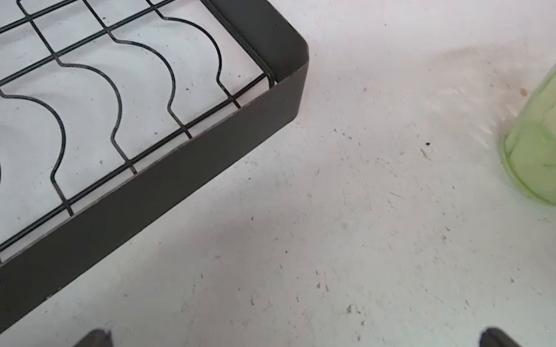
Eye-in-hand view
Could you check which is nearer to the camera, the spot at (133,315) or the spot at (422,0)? The spot at (133,315)
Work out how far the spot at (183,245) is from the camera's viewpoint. 23.0 centimeters
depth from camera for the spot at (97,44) 24.6 centimeters
